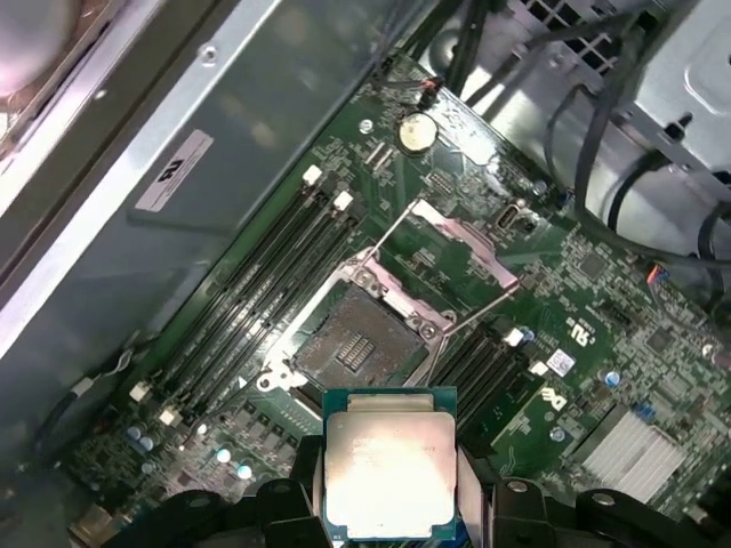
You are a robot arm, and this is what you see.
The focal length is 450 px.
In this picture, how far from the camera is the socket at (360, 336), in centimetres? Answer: 25.3
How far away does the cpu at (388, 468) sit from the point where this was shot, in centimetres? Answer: 14.7
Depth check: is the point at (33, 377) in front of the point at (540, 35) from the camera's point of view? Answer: Yes.
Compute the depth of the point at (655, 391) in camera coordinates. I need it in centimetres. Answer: 25.9
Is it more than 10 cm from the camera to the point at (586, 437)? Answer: Yes.
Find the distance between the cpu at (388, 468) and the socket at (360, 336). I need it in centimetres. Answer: 11.1
